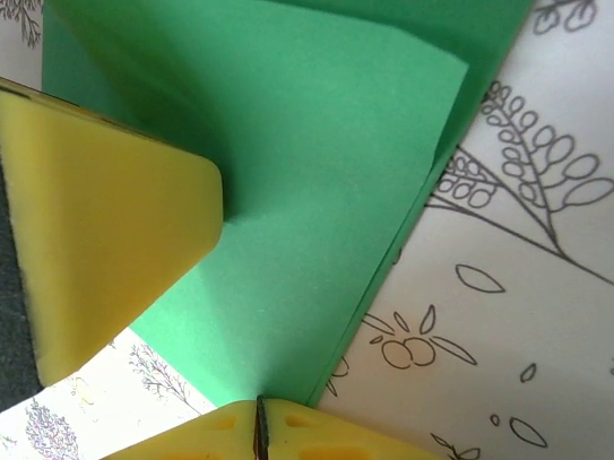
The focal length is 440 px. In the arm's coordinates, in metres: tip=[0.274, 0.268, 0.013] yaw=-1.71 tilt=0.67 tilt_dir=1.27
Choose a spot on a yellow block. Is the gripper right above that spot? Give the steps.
Yellow block: pixel (114, 208)
Where the gripper would land: (269, 411)
Offset right in the image ≈ -0.003 m
Offset up in the image ≈ 0.051 m
Image right, in the arm's axes = (cos(yaw), sin(yaw)) = (cos(-1.71), sin(-1.71)) = (-0.139, -0.990)
Image up, in the arm's axes = (-sin(yaw), cos(yaw)) = (0.990, -0.139)
Move = offset right * image right + offset up * image up = -0.003 * (-0.139, -0.990) + 0.051 * (0.990, -0.139) = (0.051, -0.004) m
New position = tip + move = (0.274, 0.268) + (0.051, -0.004) = (0.325, 0.264) m
Length of the move = sqrt(0.051^2 + (-0.004)^2) = 0.051 m
Lined up (within 0.02 m)? 0.051 >= 0.02, so no
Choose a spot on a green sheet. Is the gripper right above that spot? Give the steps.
Green sheet: pixel (318, 110)
Where the gripper would land: (269, 411)
Offset right in the image ≈ 0.010 m
Offset up in the image ≈ 0.062 m
Image right, in the arm's axes = (cos(yaw), sin(yaw)) = (cos(-1.71), sin(-1.71)) = (-0.139, -0.990)
Image up, in the arm's axes = (-sin(yaw), cos(yaw)) = (0.990, -0.139)
Move = offset right * image right + offset up * image up = 0.010 * (-0.139, -0.990) + 0.062 * (0.990, -0.139) = (0.060, -0.019) m
New position = tip + move = (0.274, 0.268) + (0.060, -0.019) = (0.334, 0.249) m
Length of the move = sqrt(0.060^2 + (-0.019)^2) = 0.063 m
Lined up (within 0.02 m)? 0.063 >= 0.02, so no
